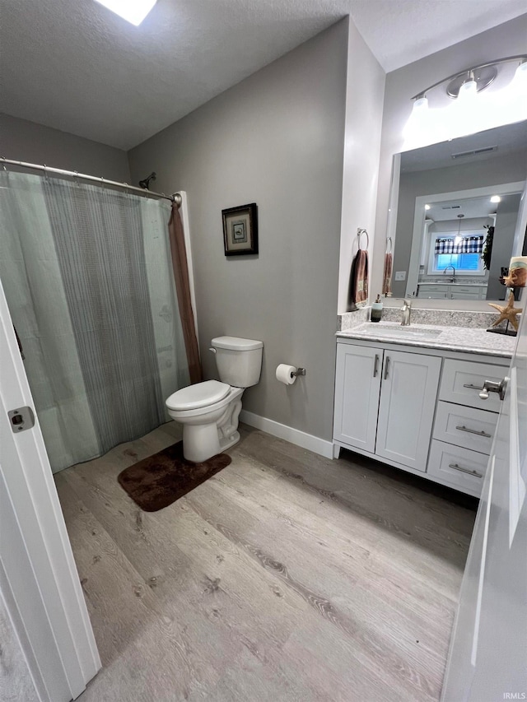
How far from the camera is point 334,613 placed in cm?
106

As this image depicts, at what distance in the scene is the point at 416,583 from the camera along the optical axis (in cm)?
116

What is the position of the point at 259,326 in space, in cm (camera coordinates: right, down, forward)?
(-3, -18, 208)

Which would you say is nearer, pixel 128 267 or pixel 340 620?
pixel 340 620

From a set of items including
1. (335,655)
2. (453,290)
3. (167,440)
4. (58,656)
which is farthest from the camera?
(167,440)

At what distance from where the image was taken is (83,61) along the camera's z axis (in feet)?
5.24

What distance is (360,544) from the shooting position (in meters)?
1.32

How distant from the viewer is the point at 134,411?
219 centimetres

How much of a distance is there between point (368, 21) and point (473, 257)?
1337 mm

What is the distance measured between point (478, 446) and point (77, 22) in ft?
9.22

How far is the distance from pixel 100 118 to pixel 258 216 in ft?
4.94

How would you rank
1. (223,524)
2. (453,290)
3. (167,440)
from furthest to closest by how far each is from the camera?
(167,440) → (453,290) → (223,524)

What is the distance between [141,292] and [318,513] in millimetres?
1903

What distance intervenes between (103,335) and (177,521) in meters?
1.29

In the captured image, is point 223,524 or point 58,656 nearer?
point 58,656

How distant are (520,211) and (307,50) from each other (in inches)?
57.0

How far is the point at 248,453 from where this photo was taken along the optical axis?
2000 millimetres

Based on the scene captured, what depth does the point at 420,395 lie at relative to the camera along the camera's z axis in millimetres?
1488

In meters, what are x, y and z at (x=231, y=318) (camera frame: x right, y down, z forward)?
(-0.25, -0.26, 2.26)

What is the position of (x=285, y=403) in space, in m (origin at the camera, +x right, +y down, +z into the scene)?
(0.16, 0.39, 2.08)

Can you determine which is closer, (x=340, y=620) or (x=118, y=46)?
(x=340, y=620)

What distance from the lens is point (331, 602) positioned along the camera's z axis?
1.09 meters

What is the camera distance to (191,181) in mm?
2215
